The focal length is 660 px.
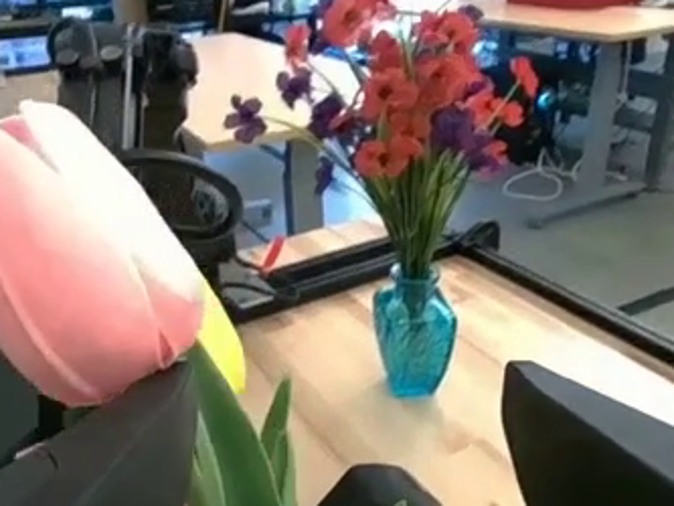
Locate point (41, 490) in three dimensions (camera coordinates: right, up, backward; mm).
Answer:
(-29, -23, -62)

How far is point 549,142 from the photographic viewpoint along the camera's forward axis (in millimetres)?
3762

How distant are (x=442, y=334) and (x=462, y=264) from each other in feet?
0.980

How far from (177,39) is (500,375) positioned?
44.5 centimetres

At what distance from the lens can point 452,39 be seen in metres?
0.448

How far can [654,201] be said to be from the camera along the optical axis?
327.2 centimetres

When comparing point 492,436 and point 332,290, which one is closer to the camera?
point 492,436

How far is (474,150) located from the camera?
0.498 meters

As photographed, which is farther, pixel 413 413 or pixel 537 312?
pixel 537 312

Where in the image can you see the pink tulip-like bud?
(65, 258)

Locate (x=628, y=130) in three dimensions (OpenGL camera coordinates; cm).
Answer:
(154.9, 65.0, -360.6)

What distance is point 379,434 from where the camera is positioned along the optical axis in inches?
23.30

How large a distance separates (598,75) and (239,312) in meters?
2.681

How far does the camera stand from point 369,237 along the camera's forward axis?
3.145 feet

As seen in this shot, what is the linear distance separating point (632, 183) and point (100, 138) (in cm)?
344.7

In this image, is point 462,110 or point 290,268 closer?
point 462,110

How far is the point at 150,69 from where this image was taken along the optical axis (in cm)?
38.6

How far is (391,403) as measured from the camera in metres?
0.630
